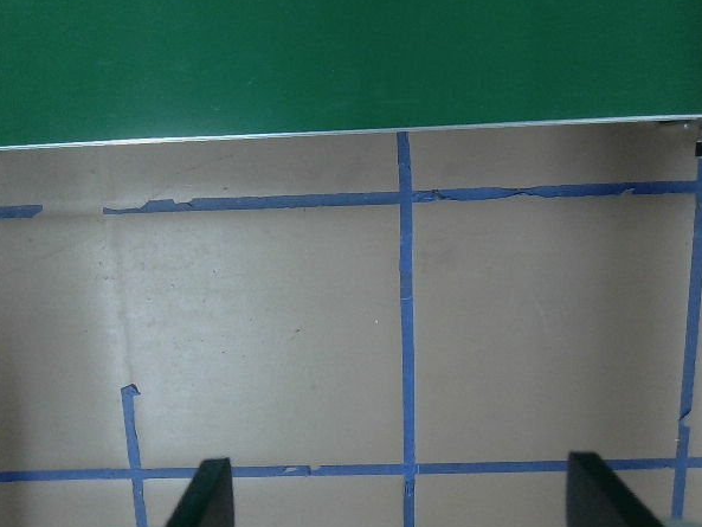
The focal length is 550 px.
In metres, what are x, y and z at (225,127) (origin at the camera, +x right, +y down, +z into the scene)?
(-0.085, -0.093, 0.374)

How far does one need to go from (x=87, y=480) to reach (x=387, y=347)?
302 mm

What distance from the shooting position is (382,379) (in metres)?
0.48

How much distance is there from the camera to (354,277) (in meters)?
0.46

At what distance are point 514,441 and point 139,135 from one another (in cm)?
39.3

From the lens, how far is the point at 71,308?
0.47m

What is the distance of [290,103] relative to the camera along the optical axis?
0.37m

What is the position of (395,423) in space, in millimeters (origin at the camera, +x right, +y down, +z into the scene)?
(40, 141, 482)

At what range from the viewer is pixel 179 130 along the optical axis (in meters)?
0.38

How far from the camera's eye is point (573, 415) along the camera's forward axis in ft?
1.56

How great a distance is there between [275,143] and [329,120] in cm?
9.0

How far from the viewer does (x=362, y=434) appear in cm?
48.4

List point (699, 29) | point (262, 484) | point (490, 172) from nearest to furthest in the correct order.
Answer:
point (699, 29) → point (490, 172) → point (262, 484)

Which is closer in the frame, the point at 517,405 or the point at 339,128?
the point at 339,128

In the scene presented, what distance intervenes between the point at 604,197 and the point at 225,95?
0.31m

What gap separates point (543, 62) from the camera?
1.190ft

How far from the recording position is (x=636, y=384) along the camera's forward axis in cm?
46.8

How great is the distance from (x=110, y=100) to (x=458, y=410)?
367 millimetres

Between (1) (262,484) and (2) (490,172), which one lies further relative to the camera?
(1) (262,484)

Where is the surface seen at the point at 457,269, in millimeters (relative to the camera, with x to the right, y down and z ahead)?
(89, 5, 458)

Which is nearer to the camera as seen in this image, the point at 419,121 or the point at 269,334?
the point at 419,121

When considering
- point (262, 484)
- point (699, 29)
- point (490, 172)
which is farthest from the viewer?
point (262, 484)

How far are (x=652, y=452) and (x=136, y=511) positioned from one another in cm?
46.9
